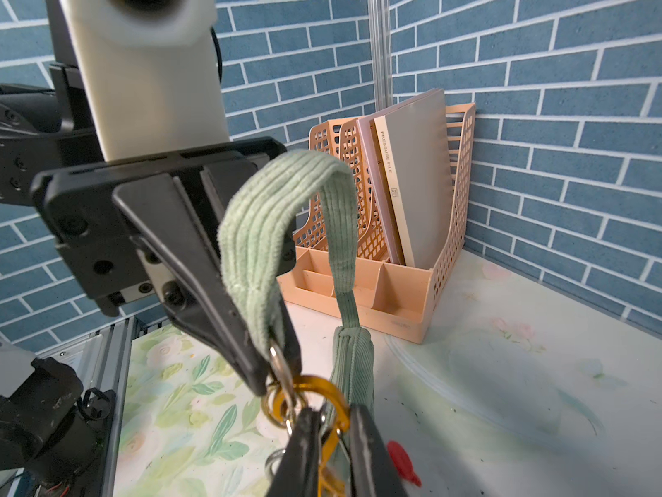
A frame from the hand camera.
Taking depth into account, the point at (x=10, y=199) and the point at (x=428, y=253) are 49.2 cm apart.
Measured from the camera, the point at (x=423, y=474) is 30.1 cm away.
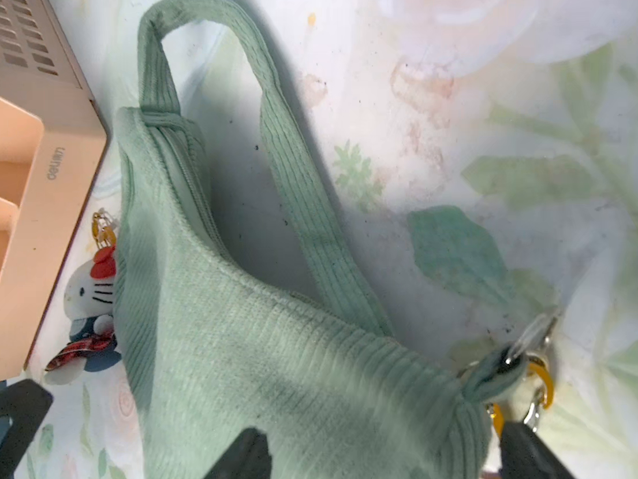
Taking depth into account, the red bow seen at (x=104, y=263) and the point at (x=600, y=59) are 32.1 cm apart.
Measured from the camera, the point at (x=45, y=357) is 47.0 cm away.
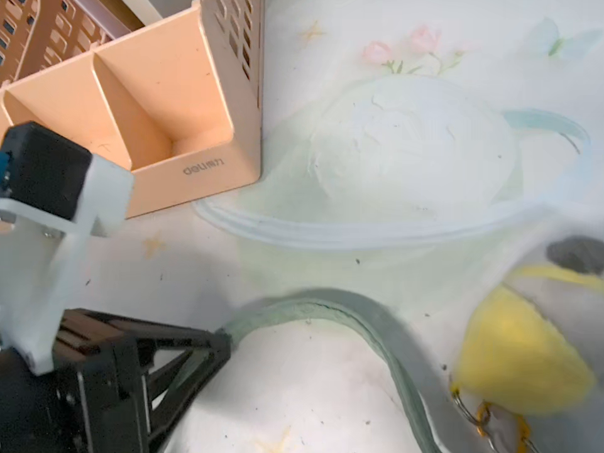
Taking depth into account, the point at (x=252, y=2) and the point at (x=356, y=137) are 16.2 cm apart.
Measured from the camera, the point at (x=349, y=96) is 34.6 cm away.
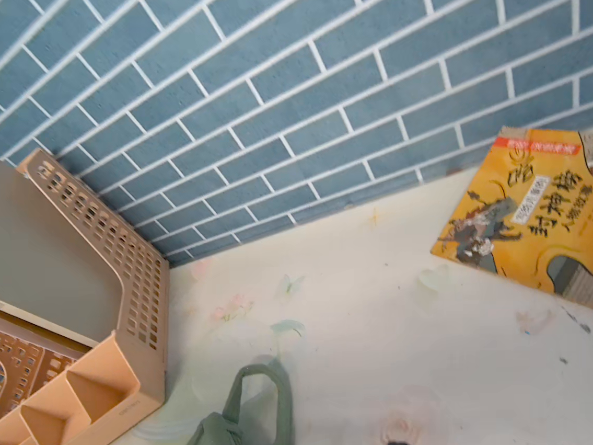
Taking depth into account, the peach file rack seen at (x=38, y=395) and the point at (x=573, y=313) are 62.7 cm apart.
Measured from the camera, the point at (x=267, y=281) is 52.4 cm away.
